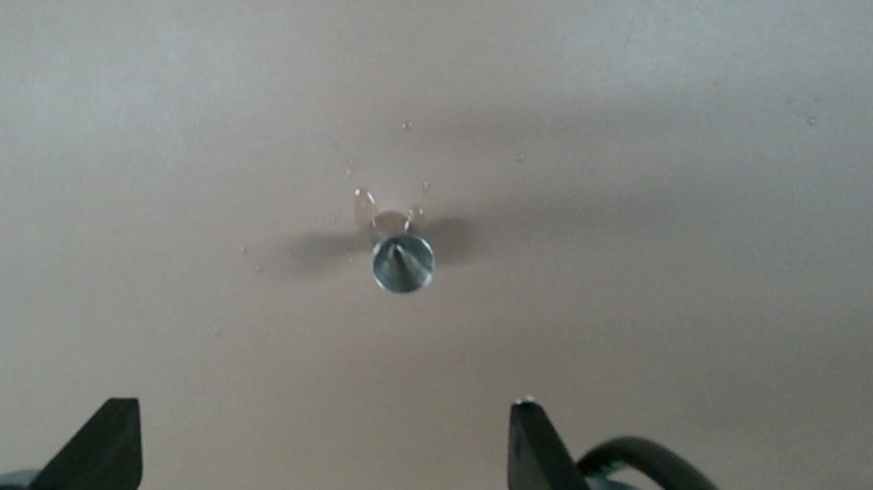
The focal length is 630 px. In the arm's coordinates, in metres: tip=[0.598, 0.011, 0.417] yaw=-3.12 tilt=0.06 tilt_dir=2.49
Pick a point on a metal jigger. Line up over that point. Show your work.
Metal jigger: at (400, 257)
Going straight down, the gripper lands at: (333, 208)
Offset right in the image ≈ 0.052 m
Offset up in the image ≈ -0.024 m
Image right, in the arm's axes = (cos(yaw), sin(yaw)) = (cos(-3.12), sin(-3.12)) = (-1.000, -0.022)
Image up, in the arm's axes = (-sin(yaw), cos(yaw)) = (0.022, -1.000)
Move = offset right × image right + offset up × image up = 0.052 × (-1.000, -0.022) + (-0.024) × (0.022, -1.000) = (-0.053, 0.023) m
Goal = tip + move = (0.598, 0.011) + (-0.053, 0.023) = (0.545, 0.034) m
Length of the move = √((-0.053)² + 0.023²) = 0.058 m
Lined up to begin with (within 0.02 m)? 0.058 ≥ 0.02, so no
